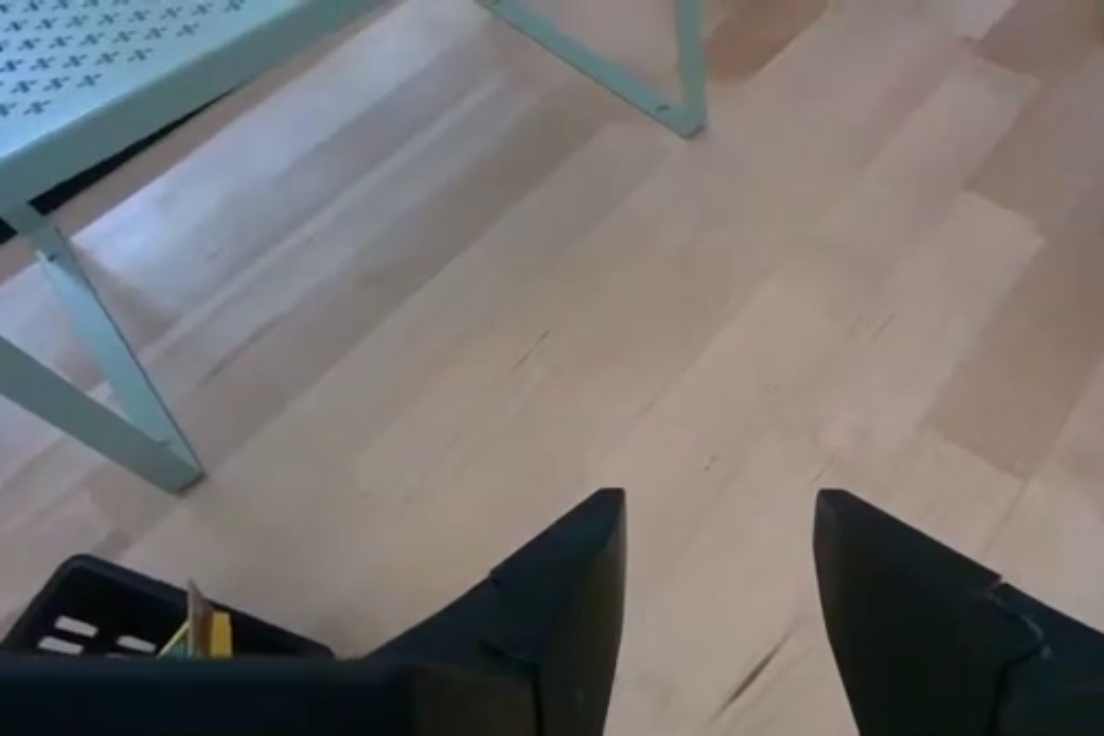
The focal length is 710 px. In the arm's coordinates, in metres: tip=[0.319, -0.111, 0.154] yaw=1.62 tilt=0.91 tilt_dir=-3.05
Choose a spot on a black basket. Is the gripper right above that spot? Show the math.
Black basket: at (103, 612)
Spot straight below the gripper: (707, 699)
Gap right in the image ~ -0.210 m
Gap up in the image ~ 0.024 m
Image right, in the arm's axes = (cos(yaw), sin(yaw)) = (cos(1.62), sin(1.62)) = (-0.049, 0.999)
Image up, in the arm's axes = (-sin(yaw), cos(yaw)) = (-0.999, -0.049)
Move = gap right * image right + gap up * image up = -0.210 * (-0.049, 0.999) + 0.024 * (-0.999, -0.049) = (-0.014, -0.211) m
Target = tip + move = (0.319, -0.111) + (-0.014, -0.211) = (0.305, -0.322) m
Distance to move = sqrt((-0.014)**2 + (-0.211)**2) = 0.211 m
Lined up (within 0.02 m)? 0.211 >= 0.02, so no
